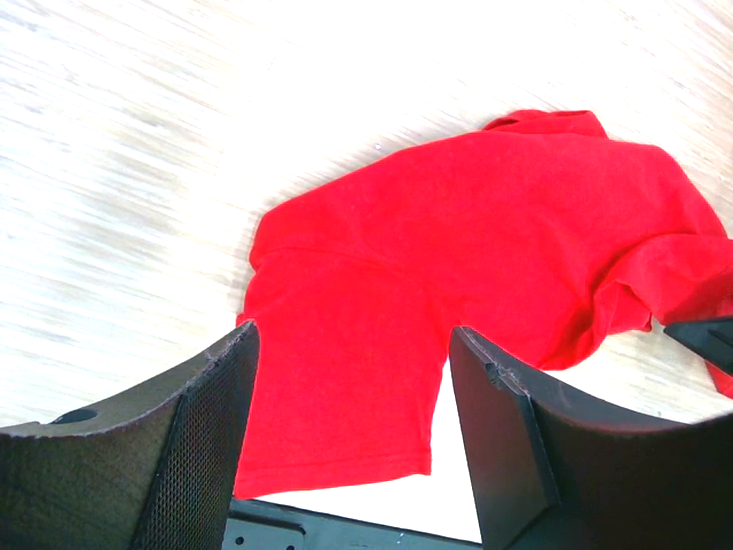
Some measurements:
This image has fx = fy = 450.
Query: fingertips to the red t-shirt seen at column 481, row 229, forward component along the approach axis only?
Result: about 0.201 meters
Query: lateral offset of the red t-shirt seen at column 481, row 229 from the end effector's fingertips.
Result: 0.105 meters to the right
